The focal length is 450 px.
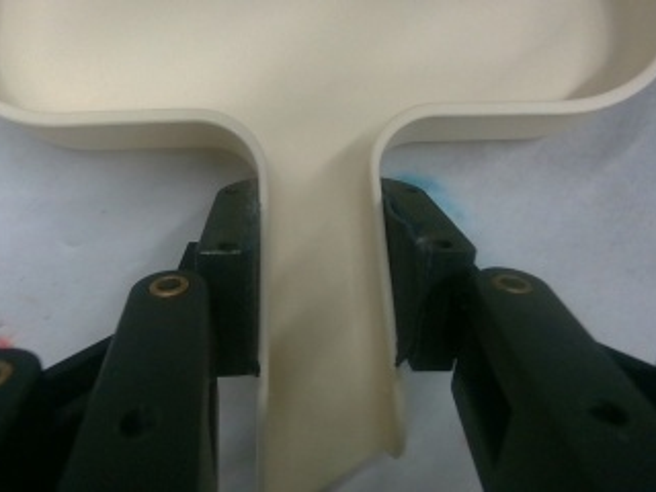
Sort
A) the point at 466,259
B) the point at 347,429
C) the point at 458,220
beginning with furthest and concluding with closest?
the point at 458,220 → the point at 347,429 → the point at 466,259

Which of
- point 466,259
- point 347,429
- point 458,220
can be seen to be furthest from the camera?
point 458,220

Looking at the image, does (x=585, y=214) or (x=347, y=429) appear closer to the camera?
(x=347, y=429)

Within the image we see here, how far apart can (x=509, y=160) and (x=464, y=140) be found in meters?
0.02

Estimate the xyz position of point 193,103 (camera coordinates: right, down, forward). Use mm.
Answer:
(-32, -34, 104)

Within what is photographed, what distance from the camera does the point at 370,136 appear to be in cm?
10.6

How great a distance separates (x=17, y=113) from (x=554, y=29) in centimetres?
12.7

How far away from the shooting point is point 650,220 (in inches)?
4.78

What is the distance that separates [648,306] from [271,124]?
0.10 metres

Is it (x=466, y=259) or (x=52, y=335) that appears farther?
(x=52, y=335)

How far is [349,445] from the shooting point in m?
0.09

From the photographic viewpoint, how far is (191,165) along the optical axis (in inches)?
4.34

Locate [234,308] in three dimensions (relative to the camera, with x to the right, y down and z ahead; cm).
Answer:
(-1.4, 1.0, 6.8)

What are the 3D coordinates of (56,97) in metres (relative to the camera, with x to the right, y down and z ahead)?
(-0.065, -0.036, 0.101)

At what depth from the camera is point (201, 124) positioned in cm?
8.6

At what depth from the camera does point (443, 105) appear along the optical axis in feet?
0.29

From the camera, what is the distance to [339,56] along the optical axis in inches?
4.28

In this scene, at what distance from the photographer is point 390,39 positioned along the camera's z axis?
11.1 cm

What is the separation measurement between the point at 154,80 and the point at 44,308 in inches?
2.41

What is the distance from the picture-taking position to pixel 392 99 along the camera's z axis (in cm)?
10.8

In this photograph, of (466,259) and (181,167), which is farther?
(181,167)

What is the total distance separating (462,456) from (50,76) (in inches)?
5.24

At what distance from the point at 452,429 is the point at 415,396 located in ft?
0.04
